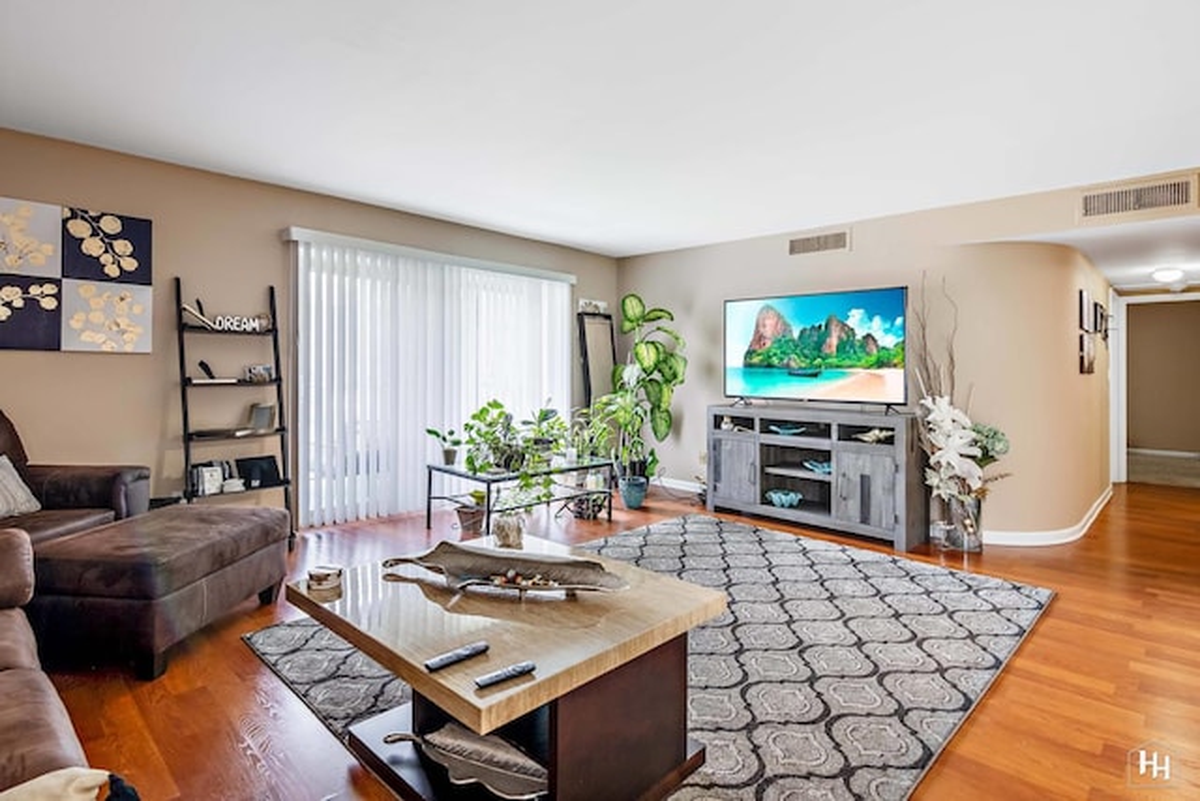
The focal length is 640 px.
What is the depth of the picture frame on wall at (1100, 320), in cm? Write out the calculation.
Edges: (1101, 303), (1102, 339)
True size ≈ 32.0 cm
Apparent size = √((1102 − 1101)² + (339 − 303)²) = 36 px
Distance from the camera = focal length × true size / apparent size = 640 × 32.0 / 36 = 568.9 cm
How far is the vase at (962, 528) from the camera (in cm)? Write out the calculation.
Edges: (963, 497), (964, 553)
True size ≈ 36.9 cm
Apparent size = √((964 − 963)² + (553 − 497)²) = 56 px
Distance from the camera = focal length × true size / apparent size = 640 × 36.9 / 56 = 421.7 cm
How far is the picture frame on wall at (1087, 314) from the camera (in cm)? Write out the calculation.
Edges: (1086, 290), (1087, 333)
True size ≈ 33.4 cm
Apparent size = √((1087 − 1086)² + (333 − 290)²) = 43 px
Distance from the camera = focal length × true size / apparent size = 640 × 33.4 / 43 = 497.1 cm
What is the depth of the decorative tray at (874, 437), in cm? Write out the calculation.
Edges: (853, 436), (894, 436)
True size ≈ 29.3 cm
Apparent size = 894 − 853 = 41 px
Distance from the camera = focal length × true size / apparent size = 640 × 29.3 / 41 = 457.4 cm
